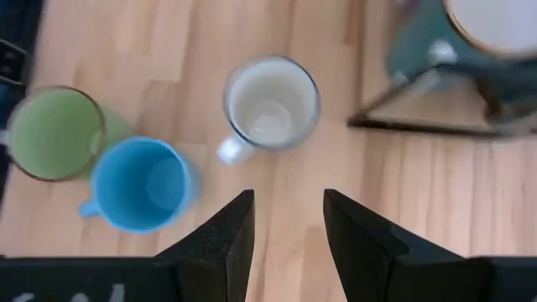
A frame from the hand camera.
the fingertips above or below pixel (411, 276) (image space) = above
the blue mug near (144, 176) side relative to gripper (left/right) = left
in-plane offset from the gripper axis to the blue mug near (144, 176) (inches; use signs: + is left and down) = 6.3, 3.4
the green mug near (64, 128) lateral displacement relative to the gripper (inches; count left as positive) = 8.9
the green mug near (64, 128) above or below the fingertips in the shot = above
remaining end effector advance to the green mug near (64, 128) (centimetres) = 17.9
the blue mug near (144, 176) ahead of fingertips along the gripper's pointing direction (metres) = 0.204
